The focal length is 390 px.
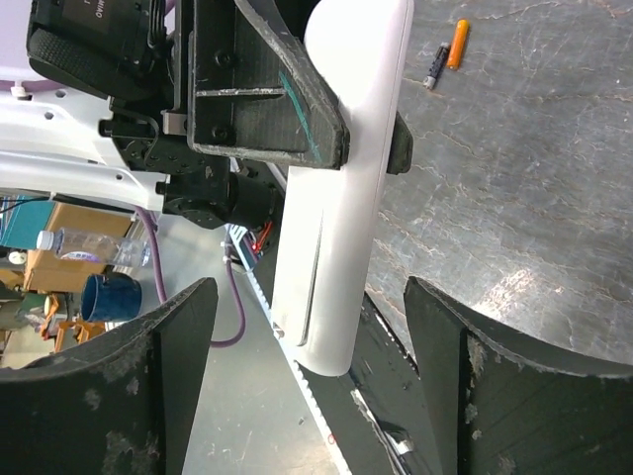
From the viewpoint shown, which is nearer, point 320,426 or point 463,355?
point 463,355

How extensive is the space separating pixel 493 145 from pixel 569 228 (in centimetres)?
9.0

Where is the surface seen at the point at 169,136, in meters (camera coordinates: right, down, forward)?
(-0.104, -0.073, 0.276)

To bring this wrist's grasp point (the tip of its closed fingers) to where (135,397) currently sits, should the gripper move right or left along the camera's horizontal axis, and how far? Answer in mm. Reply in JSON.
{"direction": "left", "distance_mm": 36}

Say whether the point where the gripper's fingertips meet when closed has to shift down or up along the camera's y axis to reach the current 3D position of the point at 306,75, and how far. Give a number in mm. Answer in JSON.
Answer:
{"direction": "up", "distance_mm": 69}

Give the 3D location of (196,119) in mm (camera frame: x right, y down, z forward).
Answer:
(-49, -50, 161)

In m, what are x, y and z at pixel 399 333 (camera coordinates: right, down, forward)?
(0.076, 0.086, 0.348)

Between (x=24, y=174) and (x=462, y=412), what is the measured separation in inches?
15.86

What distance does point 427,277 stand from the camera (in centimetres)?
33.8

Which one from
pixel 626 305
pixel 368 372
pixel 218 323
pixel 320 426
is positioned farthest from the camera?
pixel 218 323

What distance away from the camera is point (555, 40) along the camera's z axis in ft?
0.973

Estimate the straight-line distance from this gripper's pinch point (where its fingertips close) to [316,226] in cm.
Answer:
2.6

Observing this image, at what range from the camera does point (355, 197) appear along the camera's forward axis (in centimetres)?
12.8

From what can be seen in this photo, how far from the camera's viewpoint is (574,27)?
288mm

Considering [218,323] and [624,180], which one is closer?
[624,180]

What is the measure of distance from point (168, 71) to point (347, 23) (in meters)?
0.156

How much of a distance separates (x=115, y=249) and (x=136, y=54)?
632 millimetres

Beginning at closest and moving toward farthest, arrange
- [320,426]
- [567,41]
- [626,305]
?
1. [626,305]
2. [567,41]
3. [320,426]

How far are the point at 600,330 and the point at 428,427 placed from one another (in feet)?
0.483

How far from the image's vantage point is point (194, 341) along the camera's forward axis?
0.392ft

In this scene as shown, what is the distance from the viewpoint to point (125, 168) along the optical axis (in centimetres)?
35.3

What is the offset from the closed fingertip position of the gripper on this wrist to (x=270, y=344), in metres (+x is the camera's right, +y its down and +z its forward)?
(-0.051, 0.110, 0.316)

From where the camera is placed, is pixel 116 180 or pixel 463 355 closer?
pixel 463 355

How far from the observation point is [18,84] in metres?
0.261

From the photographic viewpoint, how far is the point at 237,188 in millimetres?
450

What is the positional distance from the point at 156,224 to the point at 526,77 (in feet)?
2.239

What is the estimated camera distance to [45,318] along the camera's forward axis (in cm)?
436.6
